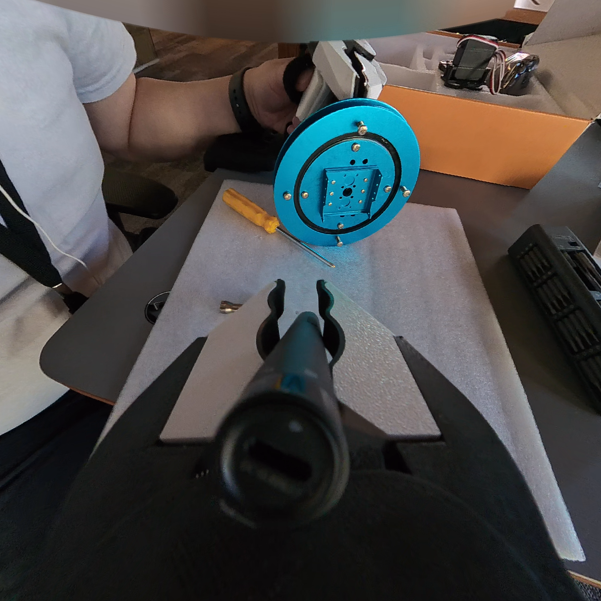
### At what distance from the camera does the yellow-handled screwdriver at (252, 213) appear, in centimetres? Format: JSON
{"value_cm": 27.4}

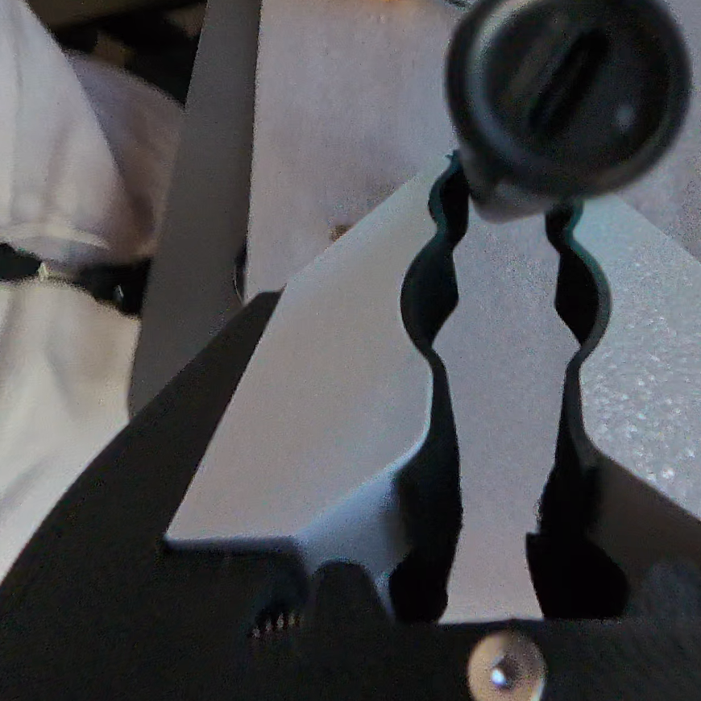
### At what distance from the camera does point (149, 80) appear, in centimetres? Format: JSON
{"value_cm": 49.3}

